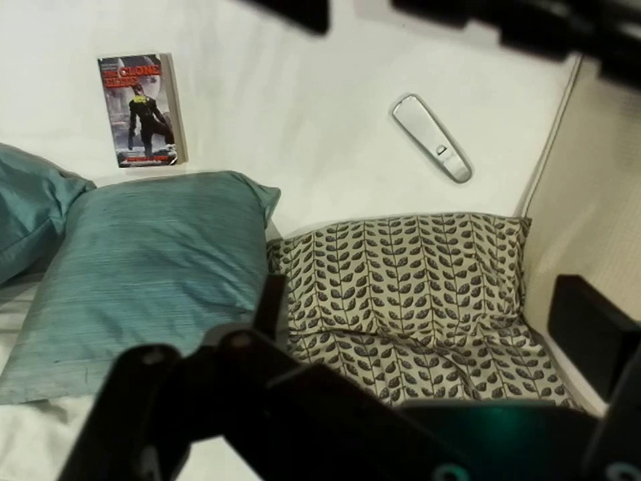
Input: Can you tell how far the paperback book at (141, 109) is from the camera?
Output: Maybe 80.6 cm.
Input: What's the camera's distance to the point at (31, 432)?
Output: It's roughly 66.9 cm from the lens.
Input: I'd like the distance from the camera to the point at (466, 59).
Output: It's about 73.6 cm away.
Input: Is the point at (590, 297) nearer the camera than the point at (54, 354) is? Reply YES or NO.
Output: YES.
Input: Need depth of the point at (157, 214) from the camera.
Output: Estimated at 76.2 cm.
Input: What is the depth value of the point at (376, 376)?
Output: It's 69.5 cm away.
